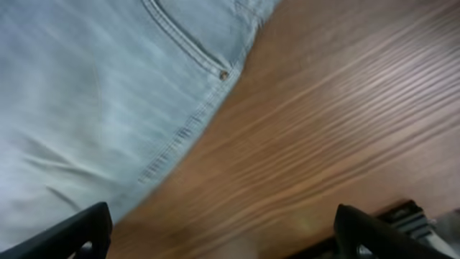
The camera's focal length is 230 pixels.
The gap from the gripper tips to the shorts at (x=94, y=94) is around 20.6 cm.
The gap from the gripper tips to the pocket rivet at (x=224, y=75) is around 16.3 cm.
